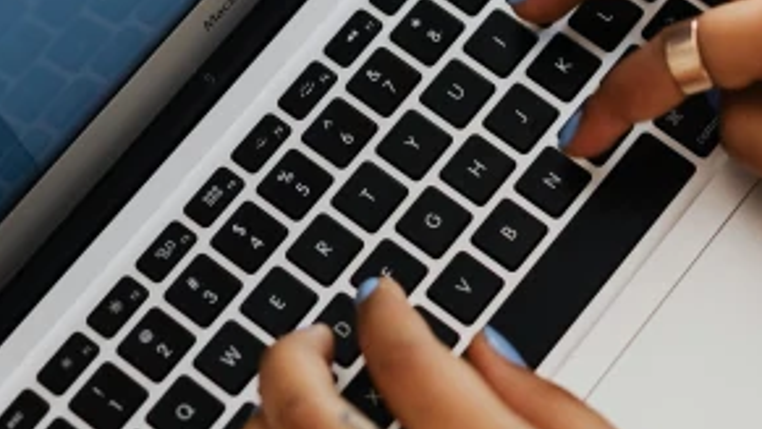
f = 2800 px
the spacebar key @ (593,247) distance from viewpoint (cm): 77.3
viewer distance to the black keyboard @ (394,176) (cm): 77.8
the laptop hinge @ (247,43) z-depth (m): 0.802
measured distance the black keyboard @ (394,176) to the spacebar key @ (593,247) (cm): 5.9
